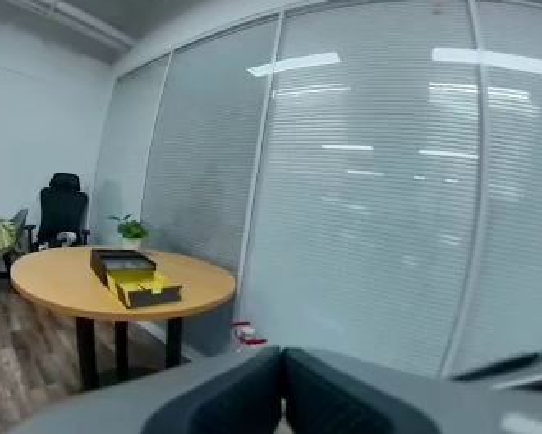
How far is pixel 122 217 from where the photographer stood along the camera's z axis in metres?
2.082

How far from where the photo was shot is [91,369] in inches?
32.13

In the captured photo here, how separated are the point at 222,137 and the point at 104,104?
2.180 m

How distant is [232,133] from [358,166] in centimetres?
80.3

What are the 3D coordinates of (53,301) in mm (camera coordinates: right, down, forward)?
(-631, 240, 559)

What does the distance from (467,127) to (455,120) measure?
0.192 feet

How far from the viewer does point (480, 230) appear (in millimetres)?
845

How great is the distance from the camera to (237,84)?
4.953ft

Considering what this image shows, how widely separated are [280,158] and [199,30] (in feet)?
4.847

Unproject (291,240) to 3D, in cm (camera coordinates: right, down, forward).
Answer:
(10.6, 12.3, 126.3)

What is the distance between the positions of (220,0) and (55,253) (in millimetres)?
2195

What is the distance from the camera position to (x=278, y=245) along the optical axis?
1296 millimetres

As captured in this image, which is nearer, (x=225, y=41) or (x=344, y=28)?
(x=344, y=28)

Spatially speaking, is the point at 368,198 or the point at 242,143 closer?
the point at 368,198

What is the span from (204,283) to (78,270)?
54.3 cm

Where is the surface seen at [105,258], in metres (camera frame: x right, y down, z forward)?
(-0.666, 0.165, 0.885)

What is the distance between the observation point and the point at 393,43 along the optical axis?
3.449ft

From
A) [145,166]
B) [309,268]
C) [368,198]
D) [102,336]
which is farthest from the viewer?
[145,166]

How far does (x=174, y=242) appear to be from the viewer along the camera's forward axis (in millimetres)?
1687

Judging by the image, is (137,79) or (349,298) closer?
(349,298)

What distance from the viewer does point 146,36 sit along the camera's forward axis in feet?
7.258

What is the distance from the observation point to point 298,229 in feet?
4.093

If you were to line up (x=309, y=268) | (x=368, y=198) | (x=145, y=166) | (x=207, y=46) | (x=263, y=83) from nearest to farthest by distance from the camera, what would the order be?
1. (x=368, y=198)
2. (x=309, y=268)
3. (x=263, y=83)
4. (x=207, y=46)
5. (x=145, y=166)
